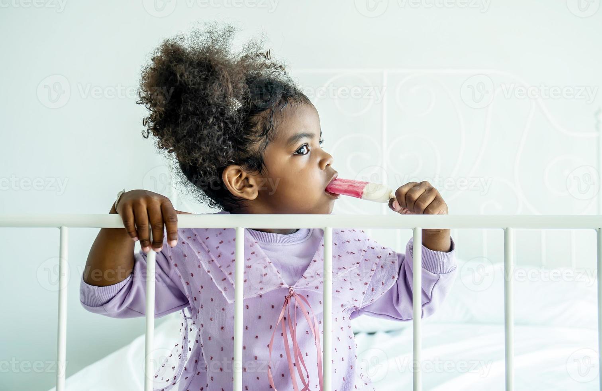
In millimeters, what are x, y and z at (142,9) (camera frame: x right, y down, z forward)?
(-618, -721, 1827)

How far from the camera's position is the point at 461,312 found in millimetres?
1610

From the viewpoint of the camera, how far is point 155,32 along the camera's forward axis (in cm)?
184

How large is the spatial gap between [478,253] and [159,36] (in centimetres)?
156

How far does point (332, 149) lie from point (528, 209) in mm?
846

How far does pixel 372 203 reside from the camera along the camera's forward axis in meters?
1.96

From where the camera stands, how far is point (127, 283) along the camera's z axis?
68cm

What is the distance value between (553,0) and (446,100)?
58cm

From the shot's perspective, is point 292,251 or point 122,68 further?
point 122,68

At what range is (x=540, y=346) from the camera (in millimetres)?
1345

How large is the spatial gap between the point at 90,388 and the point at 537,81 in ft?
6.21

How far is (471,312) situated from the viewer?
1604 mm

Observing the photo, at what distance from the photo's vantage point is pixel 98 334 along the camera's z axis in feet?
5.95

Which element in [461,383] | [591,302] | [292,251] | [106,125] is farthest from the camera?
[106,125]

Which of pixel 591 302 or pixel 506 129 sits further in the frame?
pixel 506 129

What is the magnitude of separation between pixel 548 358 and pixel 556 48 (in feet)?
4.13

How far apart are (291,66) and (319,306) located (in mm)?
1286

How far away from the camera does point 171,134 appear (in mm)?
755

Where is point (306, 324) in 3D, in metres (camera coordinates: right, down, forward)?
(0.01, 0.20, 0.74)

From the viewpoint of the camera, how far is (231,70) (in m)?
0.76

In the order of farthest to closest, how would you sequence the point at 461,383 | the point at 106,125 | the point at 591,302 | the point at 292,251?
the point at 106,125 > the point at 591,302 > the point at 461,383 > the point at 292,251

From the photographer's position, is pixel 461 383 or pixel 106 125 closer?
pixel 461 383

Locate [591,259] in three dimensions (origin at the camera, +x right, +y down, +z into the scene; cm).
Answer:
(120, 26, 194)
